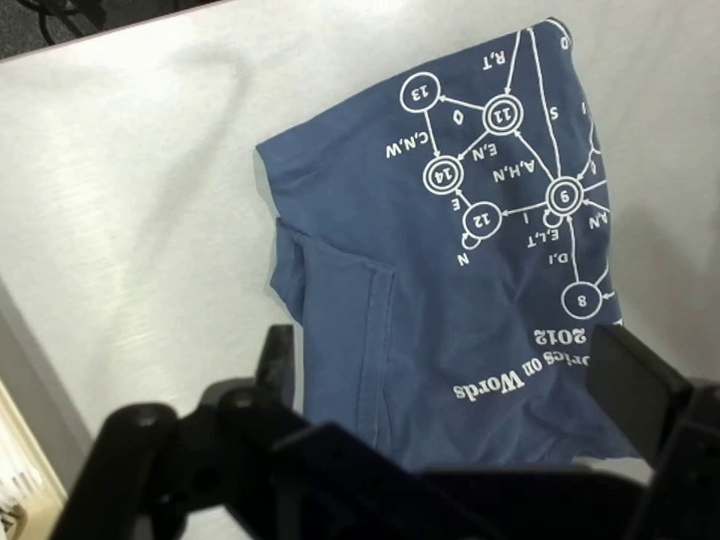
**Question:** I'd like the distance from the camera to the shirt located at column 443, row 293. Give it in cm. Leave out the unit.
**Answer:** 40.5

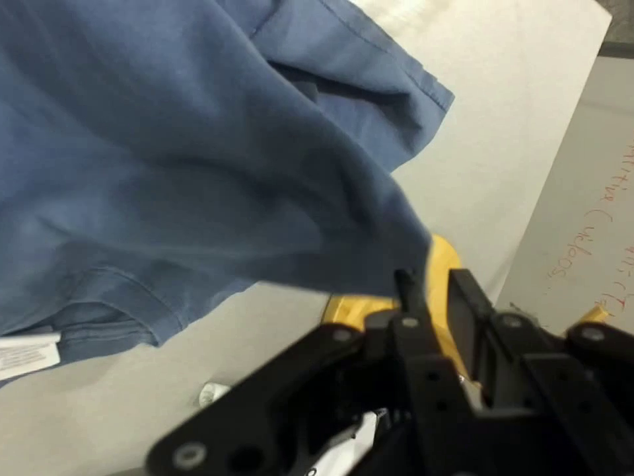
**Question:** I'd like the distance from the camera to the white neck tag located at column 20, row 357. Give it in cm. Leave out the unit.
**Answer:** 26.6

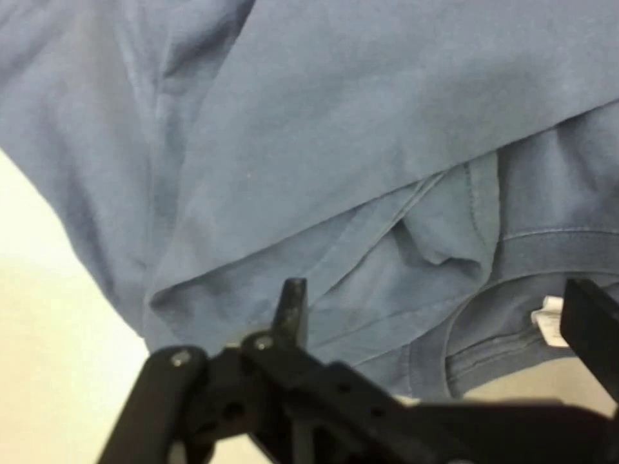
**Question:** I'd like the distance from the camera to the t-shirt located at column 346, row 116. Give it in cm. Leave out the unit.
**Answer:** 20.6

